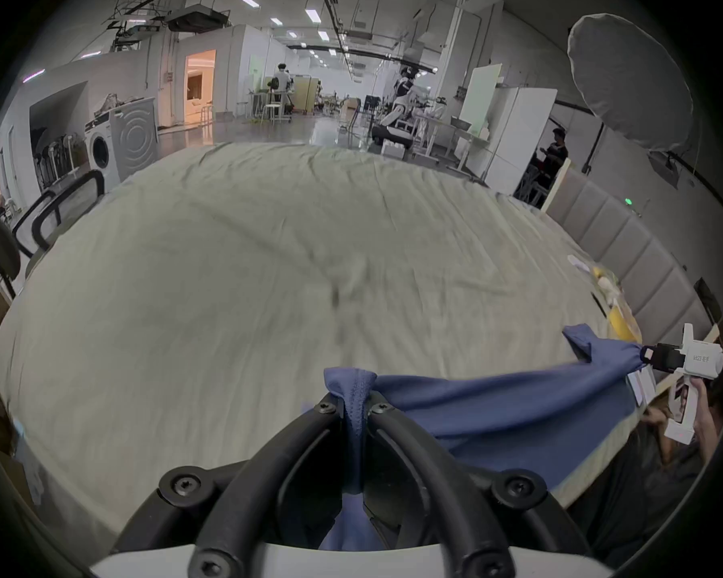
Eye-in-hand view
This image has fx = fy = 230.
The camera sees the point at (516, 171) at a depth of 87.5 in.
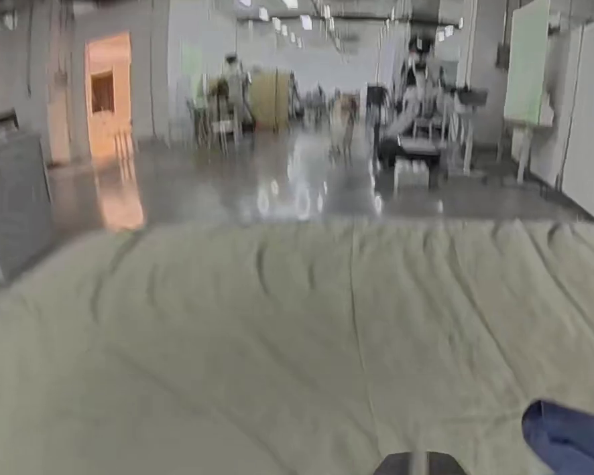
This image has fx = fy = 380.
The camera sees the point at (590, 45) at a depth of 94.4 in.
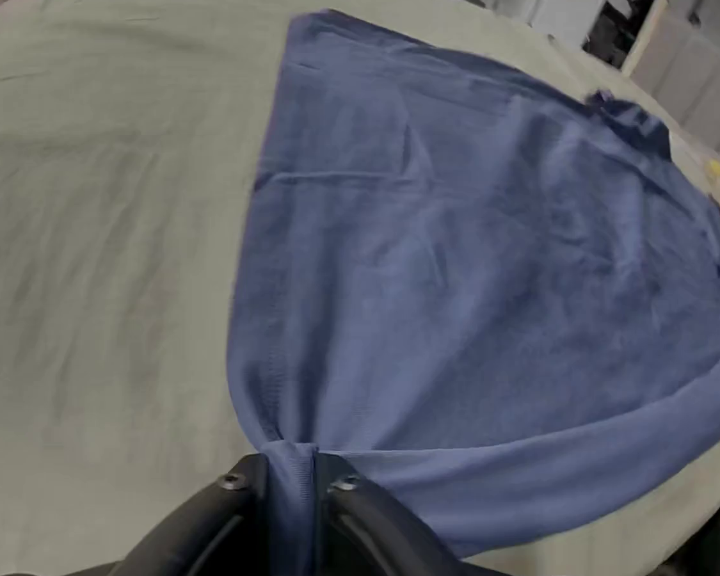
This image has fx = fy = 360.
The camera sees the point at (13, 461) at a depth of 3.1 in.
